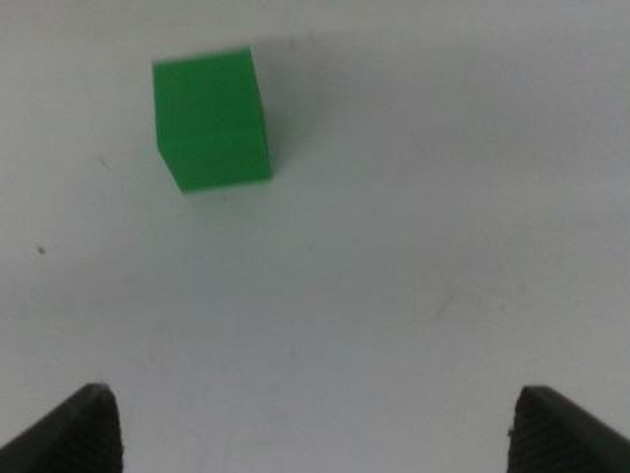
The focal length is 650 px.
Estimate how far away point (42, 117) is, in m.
0.379
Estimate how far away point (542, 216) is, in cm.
33.7
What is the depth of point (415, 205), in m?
0.344
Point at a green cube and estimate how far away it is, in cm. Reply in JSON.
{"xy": [210, 120], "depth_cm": 31.9}
